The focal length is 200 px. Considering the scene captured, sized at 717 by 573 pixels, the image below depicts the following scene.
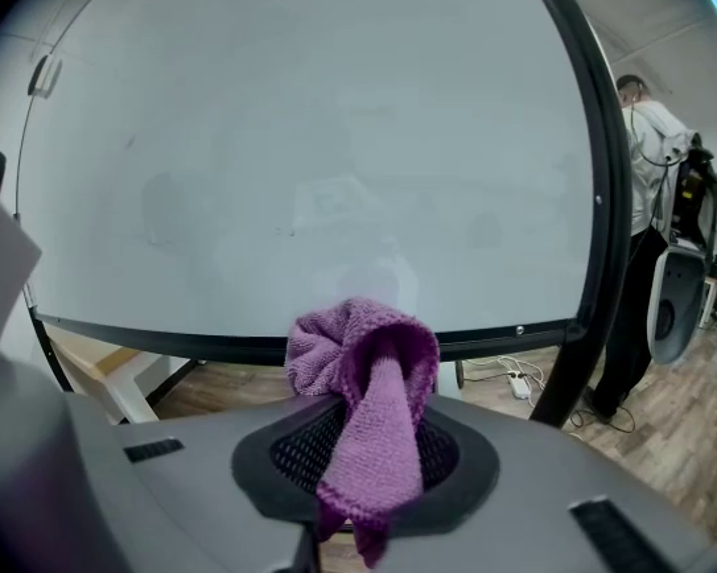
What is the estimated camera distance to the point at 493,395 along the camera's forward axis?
2.762 feet

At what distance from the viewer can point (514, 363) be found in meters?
1.03

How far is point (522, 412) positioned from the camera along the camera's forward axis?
694 mm

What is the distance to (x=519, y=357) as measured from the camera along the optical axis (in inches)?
42.67

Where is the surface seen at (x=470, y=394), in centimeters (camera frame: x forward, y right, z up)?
(87.7, 58.6, -57.0)

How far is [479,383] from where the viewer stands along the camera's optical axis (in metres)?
0.93

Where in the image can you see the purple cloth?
(366, 390)

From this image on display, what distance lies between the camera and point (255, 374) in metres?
1.19

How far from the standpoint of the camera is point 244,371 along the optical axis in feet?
3.94

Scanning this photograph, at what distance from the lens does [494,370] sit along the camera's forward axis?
1006 mm
